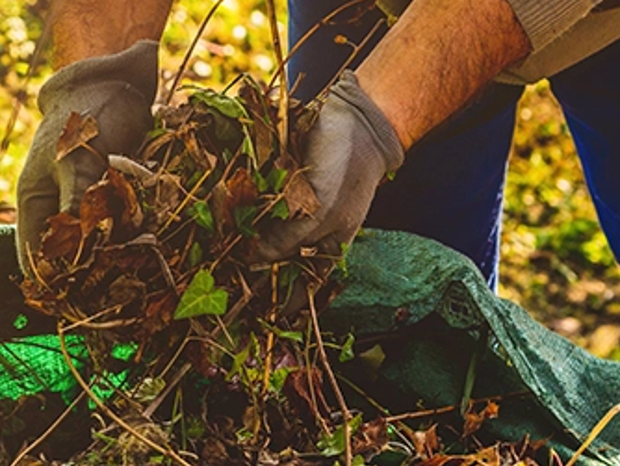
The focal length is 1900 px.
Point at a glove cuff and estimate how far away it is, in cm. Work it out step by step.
Location: (104, 75)
Edges: (39, 91), (155, 62)
Apparent span = √((155 - 39)² + (91 - 62)²) = 120 px
True span ≈ 8.6 cm
Depth = focal length · true span / apparent span = 1900 · 8.6 / 120 = 136.2 cm
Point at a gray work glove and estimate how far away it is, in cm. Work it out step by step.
Location: (86, 164)
Edges: (17, 253), (143, 41)
Apparent span = √((143 - 17)² + (253 - 41)²) = 247 px
True span ≈ 17.4 cm
Depth = focal length · true span / apparent span = 1900 · 17.4 / 247 = 133.8 cm
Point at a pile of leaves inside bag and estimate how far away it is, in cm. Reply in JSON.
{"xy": [210, 409], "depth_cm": 137.7}
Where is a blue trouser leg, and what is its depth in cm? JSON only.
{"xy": [437, 162], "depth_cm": 160.3}
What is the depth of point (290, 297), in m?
1.297
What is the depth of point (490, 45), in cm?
131.7
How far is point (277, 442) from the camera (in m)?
1.366
